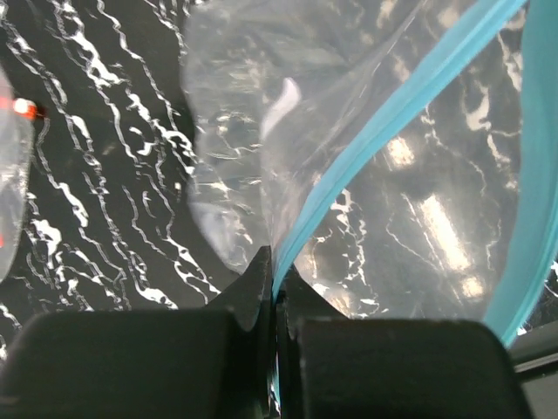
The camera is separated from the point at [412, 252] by 29.2 cm.
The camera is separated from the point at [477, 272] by 28.3 cm.
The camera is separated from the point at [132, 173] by 33.9 cm.
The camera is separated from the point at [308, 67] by 28.5 cm.
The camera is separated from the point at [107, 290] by 37.3 cm.
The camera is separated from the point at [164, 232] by 34.3 cm.
